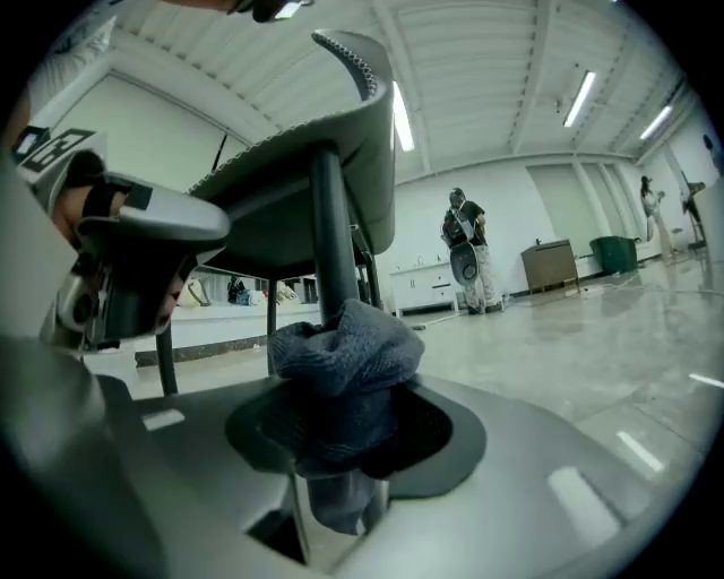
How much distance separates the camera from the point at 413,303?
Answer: Estimated at 110 inches.
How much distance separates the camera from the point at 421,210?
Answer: Estimated at 129 inches.
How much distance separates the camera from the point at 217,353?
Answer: Estimated at 43 inches.
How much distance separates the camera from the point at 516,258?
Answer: Estimated at 99 inches.
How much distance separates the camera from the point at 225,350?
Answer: Estimated at 46 inches.
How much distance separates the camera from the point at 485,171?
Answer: Estimated at 108 inches.
